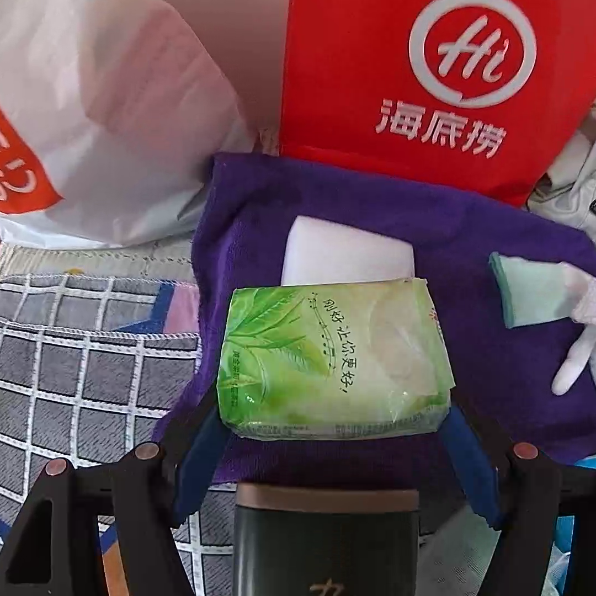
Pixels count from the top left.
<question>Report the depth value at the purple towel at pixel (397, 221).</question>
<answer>0.253 m.</answer>
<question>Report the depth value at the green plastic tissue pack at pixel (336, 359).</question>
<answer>0.105 m.</answer>
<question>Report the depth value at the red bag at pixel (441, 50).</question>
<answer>0.158 m.</answer>
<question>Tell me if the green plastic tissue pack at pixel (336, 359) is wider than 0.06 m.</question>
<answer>Yes.</answer>
